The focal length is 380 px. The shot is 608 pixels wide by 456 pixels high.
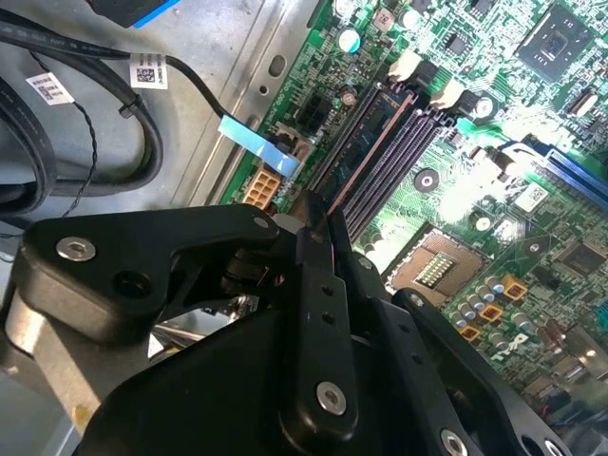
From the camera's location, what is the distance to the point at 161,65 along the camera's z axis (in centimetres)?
14.4

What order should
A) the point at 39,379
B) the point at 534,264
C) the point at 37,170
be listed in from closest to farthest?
the point at 39,379 < the point at 37,170 < the point at 534,264

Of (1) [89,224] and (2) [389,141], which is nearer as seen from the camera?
(1) [89,224]

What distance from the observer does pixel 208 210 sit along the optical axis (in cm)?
10.4

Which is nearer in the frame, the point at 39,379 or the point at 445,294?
the point at 39,379

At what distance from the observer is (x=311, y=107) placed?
0.150m

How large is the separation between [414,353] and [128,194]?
16.6 centimetres

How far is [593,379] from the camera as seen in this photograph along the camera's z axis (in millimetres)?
219

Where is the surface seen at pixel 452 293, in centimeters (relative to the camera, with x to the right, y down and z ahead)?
(8.4, 3.7, 20.9)

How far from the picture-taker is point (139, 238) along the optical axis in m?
0.081

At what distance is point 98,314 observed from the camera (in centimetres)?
6.3

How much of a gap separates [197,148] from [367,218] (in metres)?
0.089

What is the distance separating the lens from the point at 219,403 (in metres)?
0.062

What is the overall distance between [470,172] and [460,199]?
0.048ft

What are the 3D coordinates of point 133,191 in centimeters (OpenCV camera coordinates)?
(-8.8, -1.9, 19.3)

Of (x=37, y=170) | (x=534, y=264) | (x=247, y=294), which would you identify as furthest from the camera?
(x=534, y=264)

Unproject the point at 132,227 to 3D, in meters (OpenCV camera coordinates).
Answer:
(-0.038, 0.000, 0.083)

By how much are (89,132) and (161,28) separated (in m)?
0.054

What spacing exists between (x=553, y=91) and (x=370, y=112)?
0.263ft

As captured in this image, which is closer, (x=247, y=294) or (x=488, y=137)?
(x=247, y=294)

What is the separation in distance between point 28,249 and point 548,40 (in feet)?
0.613

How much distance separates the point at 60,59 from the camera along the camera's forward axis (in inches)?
5.51

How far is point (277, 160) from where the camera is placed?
150mm
